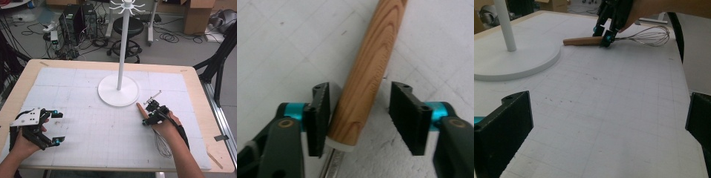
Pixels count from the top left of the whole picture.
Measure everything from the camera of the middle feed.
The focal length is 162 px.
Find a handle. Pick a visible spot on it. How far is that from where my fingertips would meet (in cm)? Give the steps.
Where the fingertips would meet: at (356, 98), depth: about 11.2 cm
Handle: at (368, 74), depth: about 8.8 cm
Ahead = object depth - fingertip depth = 8.8 - 11.2 = -2.4 cm
Right of the fingertips: about 0.5 cm
Down from the fingertips: about -1.4 cm
Total distance = sqrt(ahead^2 + right^2 + down^2) = sqrt((-2.4)^2 + 0.5^2 + (-1.4)^2) = 2.8 cm
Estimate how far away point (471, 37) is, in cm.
10.8
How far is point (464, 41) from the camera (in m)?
0.11
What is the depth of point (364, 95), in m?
0.09
